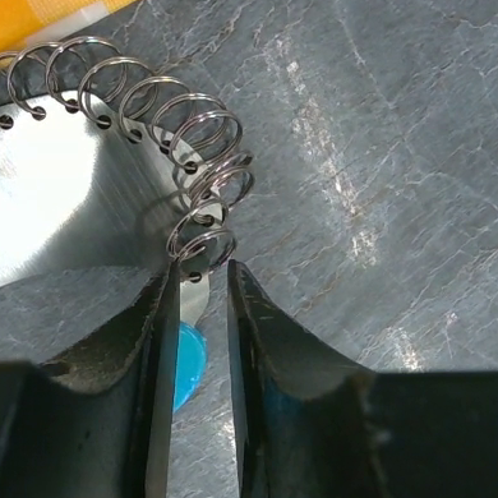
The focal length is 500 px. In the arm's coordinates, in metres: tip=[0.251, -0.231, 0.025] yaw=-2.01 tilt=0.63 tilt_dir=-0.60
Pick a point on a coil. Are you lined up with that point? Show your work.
Coil: at (153, 105)
Spot straight below the gripper: (198, 261)
Offset right in the picture ≈ -0.013 m
Offset up in the picture ≈ 0.049 m
Picture right, in the arm's axes = (cos(yaw), sin(yaw)) = (cos(-2.01), sin(-2.01)) = (-0.425, -0.905)
Picture up, in the arm's axes = (-sin(yaw), cos(yaw)) = (0.905, -0.425)
Move = offset right · picture right + offset up · picture up = -0.013 · (-0.425, -0.905) + 0.049 · (0.905, -0.425) = (0.050, -0.009) m
New position = tip + move = (0.251, -0.231) + (0.050, -0.009) = (0.301, -0.240) m
Length of the move = √(0.050² + (-0.009)²) = 0.051 m
Lined up (within 0.02 m)? 0.051 ≥ 0.02, so no
